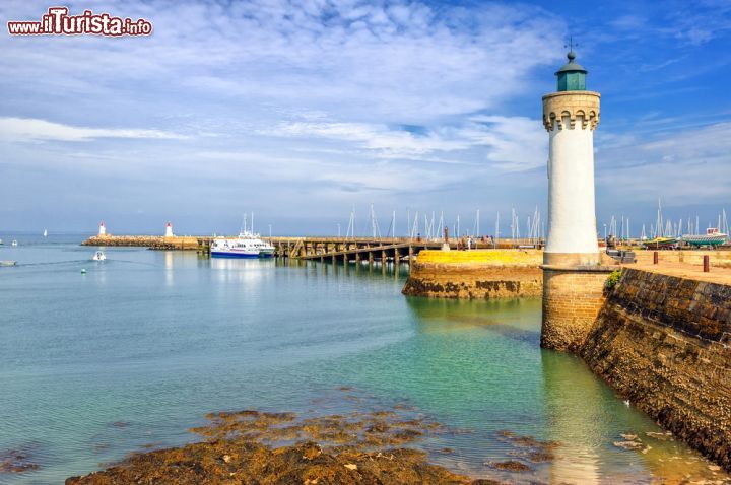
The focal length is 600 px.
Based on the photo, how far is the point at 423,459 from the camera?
39.2 ft

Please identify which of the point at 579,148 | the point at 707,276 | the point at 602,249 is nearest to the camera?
the point at 707,276

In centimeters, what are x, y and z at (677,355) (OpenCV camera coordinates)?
(700, 254, 1349)

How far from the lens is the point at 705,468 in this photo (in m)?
10.7

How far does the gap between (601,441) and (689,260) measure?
2031 cm

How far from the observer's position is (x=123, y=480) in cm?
1055

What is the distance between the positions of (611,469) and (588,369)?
8.40 m

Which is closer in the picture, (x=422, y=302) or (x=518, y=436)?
(x=518, y=436)

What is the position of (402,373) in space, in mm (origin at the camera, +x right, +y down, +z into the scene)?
(1221, 4334, 19844)

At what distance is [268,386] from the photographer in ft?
60.1

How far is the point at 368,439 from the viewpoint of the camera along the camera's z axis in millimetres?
13125

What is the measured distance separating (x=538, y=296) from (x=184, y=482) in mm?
35286

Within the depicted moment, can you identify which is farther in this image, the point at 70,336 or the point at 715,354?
the point at 70,336

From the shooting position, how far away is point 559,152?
21.9 m

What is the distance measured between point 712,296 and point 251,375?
13612mm

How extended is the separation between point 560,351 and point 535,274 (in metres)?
22.2

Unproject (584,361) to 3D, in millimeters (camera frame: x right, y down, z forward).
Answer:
(7388, 4028, 20328)

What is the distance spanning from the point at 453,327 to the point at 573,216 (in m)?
10.0

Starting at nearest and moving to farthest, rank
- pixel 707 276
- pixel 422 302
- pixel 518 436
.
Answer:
pixel 518 436
pixel 707 276
pixel 422 302

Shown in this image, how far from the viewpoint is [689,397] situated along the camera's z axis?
12.3 metres

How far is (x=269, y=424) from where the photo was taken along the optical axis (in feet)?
46.8

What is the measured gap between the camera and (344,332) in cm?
2906

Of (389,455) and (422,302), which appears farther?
(422,302)
